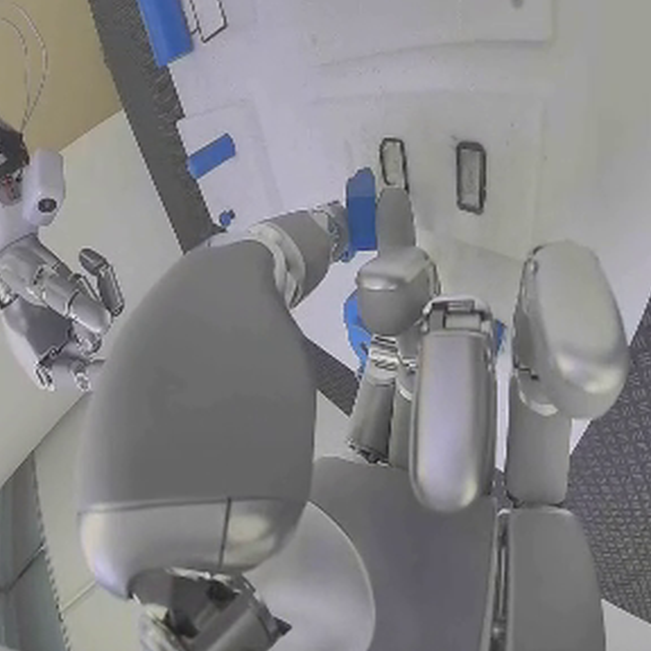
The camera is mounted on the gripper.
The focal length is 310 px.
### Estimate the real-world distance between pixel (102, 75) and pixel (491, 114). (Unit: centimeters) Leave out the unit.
180.1

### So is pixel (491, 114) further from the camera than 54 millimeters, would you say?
yep

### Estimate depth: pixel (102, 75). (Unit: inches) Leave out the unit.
43.1

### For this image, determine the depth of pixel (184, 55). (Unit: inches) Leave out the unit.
7.8

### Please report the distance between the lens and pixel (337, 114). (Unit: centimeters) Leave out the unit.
13.5

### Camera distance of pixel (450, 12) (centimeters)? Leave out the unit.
7.2

